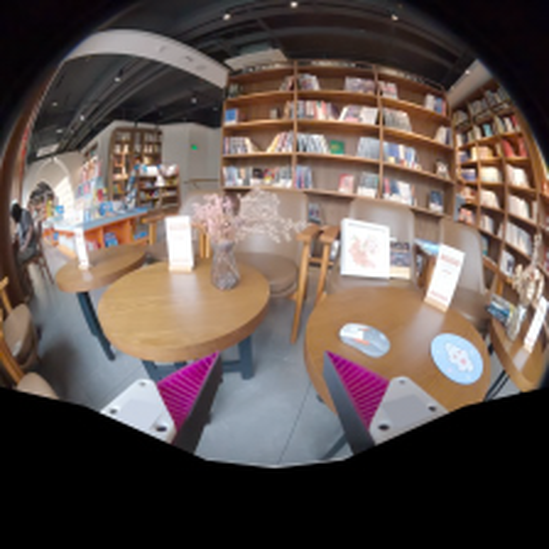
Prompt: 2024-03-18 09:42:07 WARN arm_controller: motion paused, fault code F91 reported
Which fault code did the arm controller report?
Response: The arm controller reported fault code F91.

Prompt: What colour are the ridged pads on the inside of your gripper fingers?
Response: Bright pink or magenta

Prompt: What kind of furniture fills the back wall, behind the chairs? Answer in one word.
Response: Bookshelf

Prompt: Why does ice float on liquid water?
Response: Ice floats because it is less dense than liquid water.

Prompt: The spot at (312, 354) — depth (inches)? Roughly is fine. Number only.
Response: 17

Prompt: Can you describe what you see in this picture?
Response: I see a room like a bookshop or café, with round wooden tables, chairs and tall shelves full of books, and my gripper's two fingers at the bottom.

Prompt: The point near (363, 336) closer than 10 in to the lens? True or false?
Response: false

